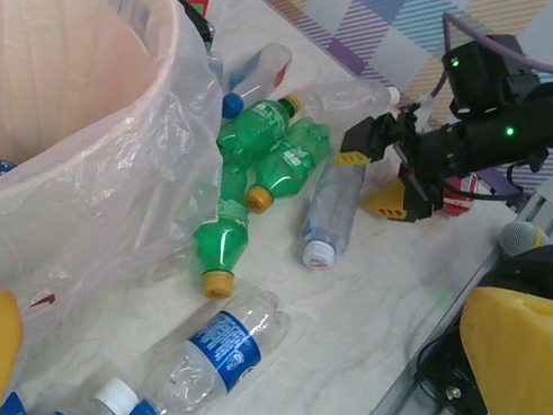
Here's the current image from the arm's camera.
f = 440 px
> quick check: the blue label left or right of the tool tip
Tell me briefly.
Left for the blue label.
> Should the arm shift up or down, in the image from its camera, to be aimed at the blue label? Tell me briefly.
The answer is down.
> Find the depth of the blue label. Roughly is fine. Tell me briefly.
The depth is 0.37m.
